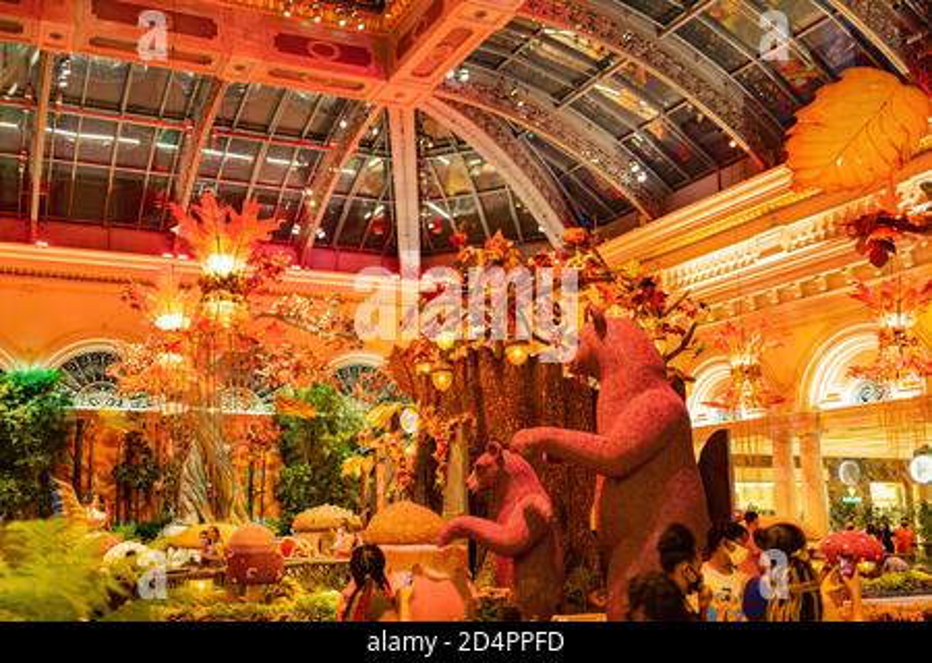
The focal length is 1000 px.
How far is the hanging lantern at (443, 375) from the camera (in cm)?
727.7
